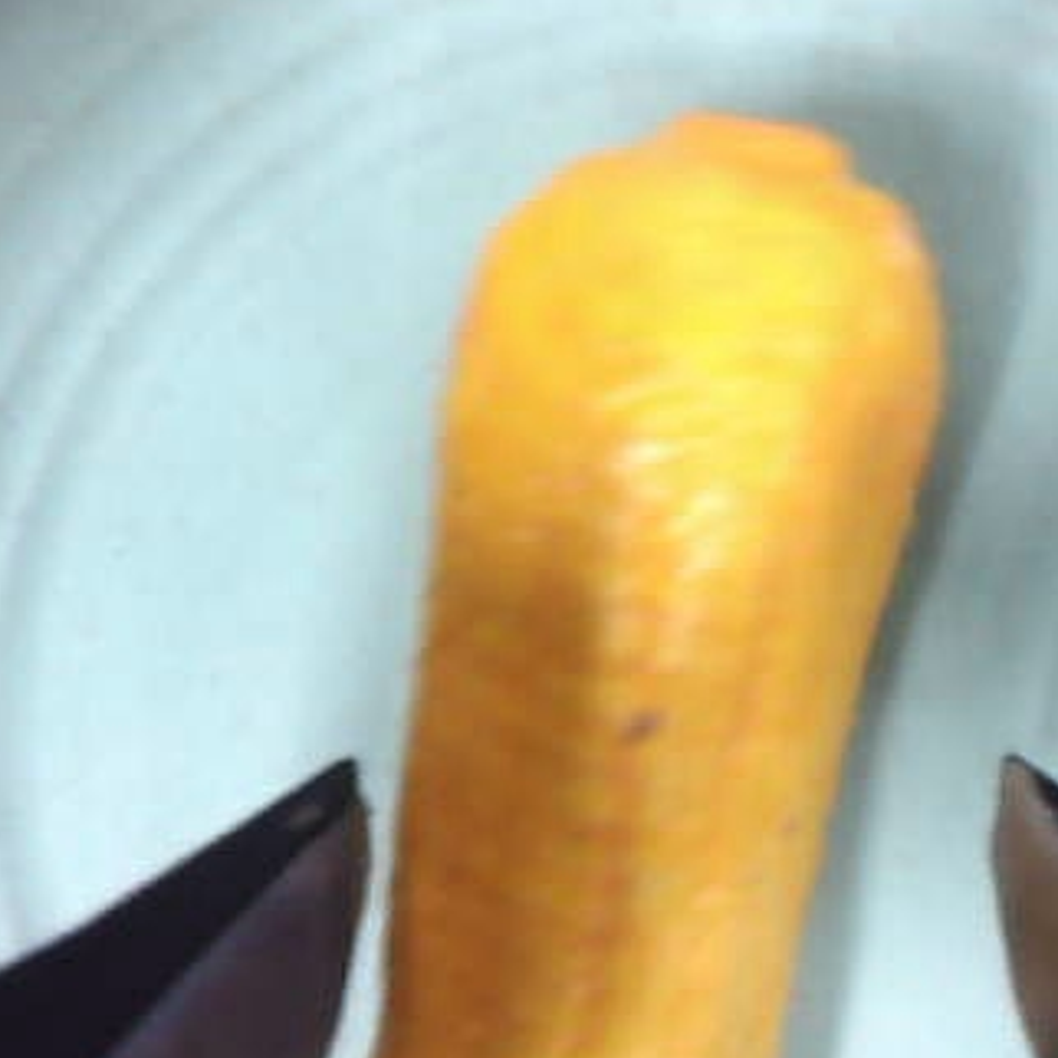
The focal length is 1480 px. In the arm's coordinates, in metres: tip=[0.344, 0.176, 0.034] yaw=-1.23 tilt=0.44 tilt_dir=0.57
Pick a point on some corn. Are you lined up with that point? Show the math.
Corn: pixel (662, 714)
Spot straight below the gripper: (682, 797)
Gap right in the image ≈ 0.000 m
Gap up in the image ≈ 0.009 m
Image right, in the arm's axes = (cos(yaw), sin(yaw)) = (cos(-1.23), sin(-1.23)) = (0.334, -0.942)
Image up, in the arm's axes = (-sin(yaw), cos(yaw)) = (0.942, 0.334)
Move = gap right · image right + gap up · image up = 0.000 · (0.334, -0.942) + 0.009 · (0.942, 0.334) = (0.008, 0.003) m
Goal = tip + move = (0.344, 0.176) + (0.008, 0.003) = (0.352, 0.179) m
Length of the move = √(0.008² + 0.003²) = 0.009 m
Lined up (within 0.02 m)? 0.009 < 0.02, so yes
